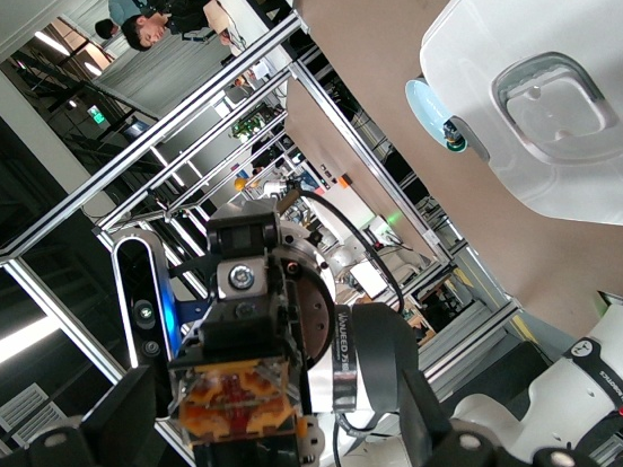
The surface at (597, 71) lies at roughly 0.271 m from the camera.
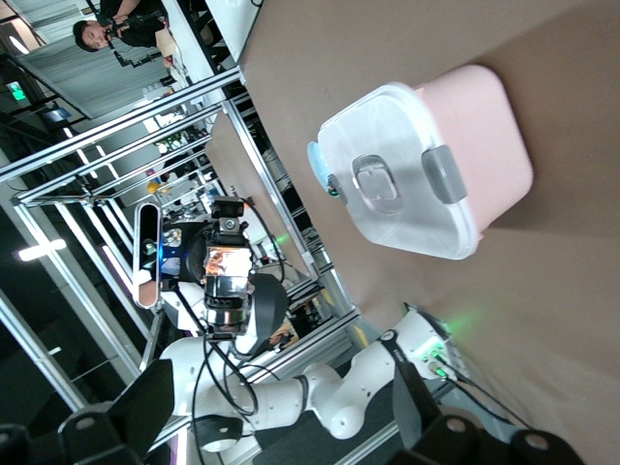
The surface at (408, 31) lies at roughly 0.568 m from the camera.
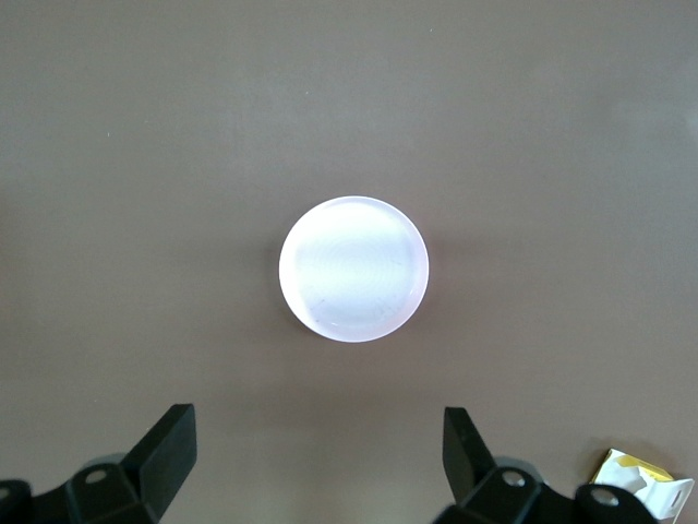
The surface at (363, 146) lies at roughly 0.510 m from the camera.
